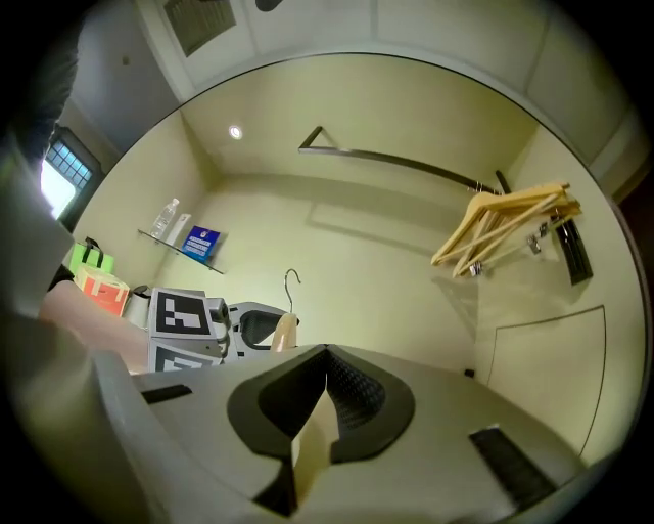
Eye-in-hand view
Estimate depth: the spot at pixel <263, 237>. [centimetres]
66.1 cm.

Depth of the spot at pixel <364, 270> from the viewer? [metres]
0.573 m.

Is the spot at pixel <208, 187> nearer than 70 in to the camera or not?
Yes.

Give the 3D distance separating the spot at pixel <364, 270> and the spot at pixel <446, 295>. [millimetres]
337 mm.

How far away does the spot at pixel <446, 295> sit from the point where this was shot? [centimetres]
51.2 cm.

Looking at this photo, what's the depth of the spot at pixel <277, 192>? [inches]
30.1 in.

